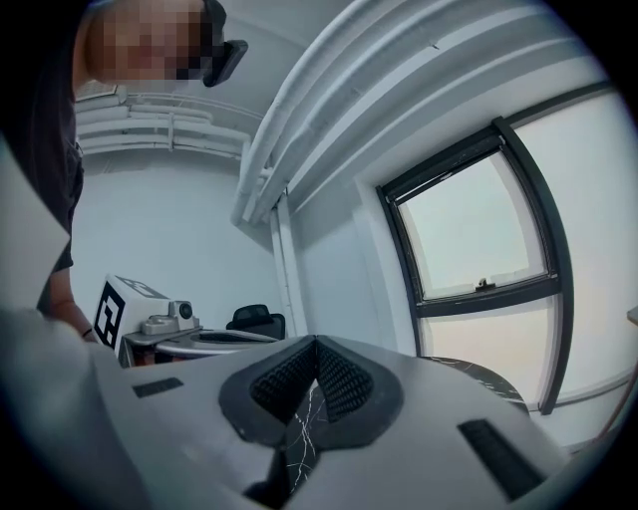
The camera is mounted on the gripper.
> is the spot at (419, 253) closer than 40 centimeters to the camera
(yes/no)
no
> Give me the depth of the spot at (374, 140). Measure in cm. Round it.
Approximately 72 centimeters.
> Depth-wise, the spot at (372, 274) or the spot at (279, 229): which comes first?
The spot at (372, 274) is in front.
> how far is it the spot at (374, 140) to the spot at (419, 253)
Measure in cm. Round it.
About 76 centimeters apart.
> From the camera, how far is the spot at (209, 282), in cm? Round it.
114 centimeters.
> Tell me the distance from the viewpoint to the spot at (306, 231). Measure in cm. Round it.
About 129 centimeters from the camera.
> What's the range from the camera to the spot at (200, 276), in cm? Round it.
Roughly 110 centimeters from the viewpoint.
